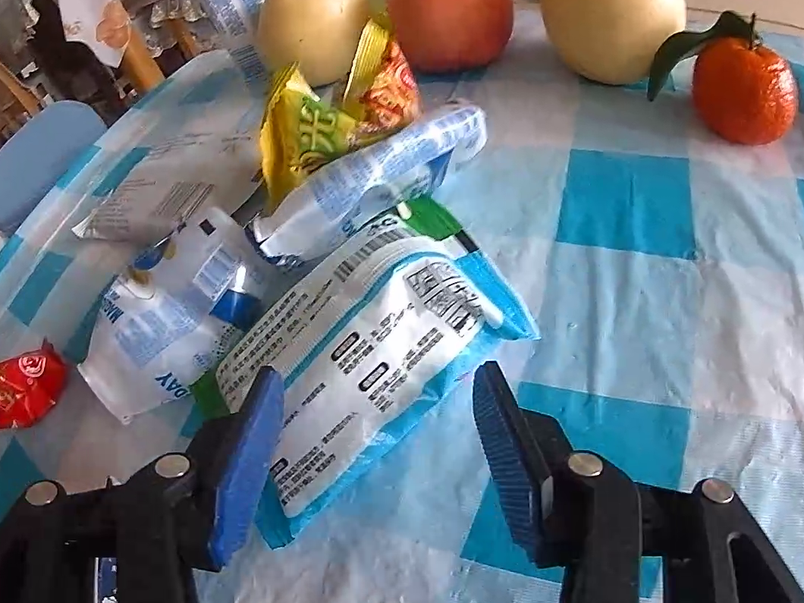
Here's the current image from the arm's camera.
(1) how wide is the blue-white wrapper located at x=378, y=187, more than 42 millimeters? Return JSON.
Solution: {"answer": false}
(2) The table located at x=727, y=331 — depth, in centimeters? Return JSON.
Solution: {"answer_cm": 11.9}
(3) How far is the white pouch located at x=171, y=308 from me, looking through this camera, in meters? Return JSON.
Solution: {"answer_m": 0.168}
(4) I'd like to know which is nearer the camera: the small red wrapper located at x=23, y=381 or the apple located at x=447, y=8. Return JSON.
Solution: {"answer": "small red wrapper"}
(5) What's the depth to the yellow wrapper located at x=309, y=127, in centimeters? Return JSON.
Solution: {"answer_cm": 17.0}
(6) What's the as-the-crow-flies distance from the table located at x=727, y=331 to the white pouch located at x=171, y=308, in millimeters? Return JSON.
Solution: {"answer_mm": 201}
